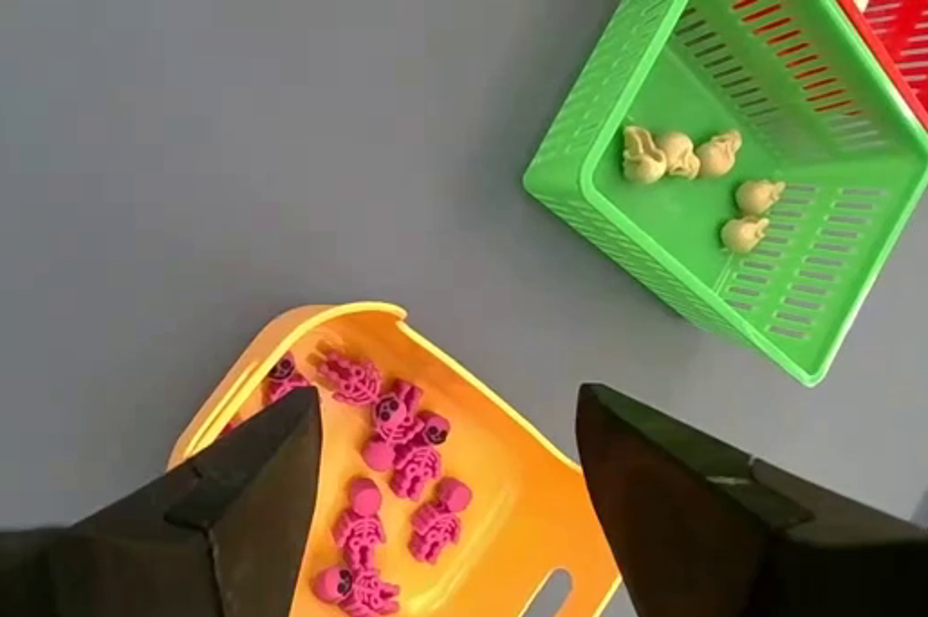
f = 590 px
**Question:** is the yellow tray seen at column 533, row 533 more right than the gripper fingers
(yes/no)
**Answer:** yes

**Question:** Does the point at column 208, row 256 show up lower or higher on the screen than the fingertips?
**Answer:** higher

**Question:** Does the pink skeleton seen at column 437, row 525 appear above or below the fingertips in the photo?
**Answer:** below

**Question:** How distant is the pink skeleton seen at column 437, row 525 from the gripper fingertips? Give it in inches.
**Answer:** around 5.2in

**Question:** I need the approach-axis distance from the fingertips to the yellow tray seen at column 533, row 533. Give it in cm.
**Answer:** around 9.4cm

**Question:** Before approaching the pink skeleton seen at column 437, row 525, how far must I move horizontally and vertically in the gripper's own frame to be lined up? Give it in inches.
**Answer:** right 0.2in and down 3.8in

